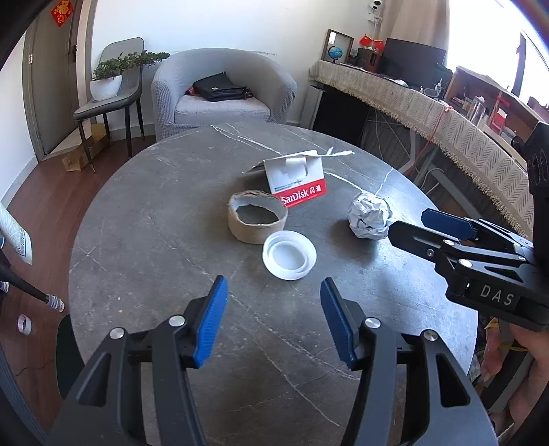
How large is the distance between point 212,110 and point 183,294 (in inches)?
37.75

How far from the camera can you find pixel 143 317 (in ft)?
0.358

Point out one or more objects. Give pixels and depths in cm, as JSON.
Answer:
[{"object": "paper ball", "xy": [369, 220], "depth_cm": 17.4}, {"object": "white plastic lid", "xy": [289, 255], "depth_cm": 16.3}]

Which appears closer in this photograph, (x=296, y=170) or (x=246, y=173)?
(x=296, y=170)

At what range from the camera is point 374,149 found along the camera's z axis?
1.438 meters

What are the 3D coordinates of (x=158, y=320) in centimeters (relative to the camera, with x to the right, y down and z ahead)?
(-7.3, 5.9, 11.1)

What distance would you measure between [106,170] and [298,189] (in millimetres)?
1358

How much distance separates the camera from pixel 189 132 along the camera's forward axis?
290 mm

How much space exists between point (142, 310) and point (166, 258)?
0.147 ft

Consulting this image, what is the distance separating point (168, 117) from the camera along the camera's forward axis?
2.595 ft

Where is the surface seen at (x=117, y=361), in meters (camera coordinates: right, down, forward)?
(-0.055, 0.047, 0.047)

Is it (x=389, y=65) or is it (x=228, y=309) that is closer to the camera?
(x=228, y=309)

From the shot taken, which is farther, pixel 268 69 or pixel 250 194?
pixel 268 69

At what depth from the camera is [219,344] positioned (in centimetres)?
11.0

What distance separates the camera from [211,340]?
8.1 cm

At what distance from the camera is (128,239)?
0.146 metres

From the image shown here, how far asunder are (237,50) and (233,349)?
1561 mm

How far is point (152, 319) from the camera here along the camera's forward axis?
110 mm
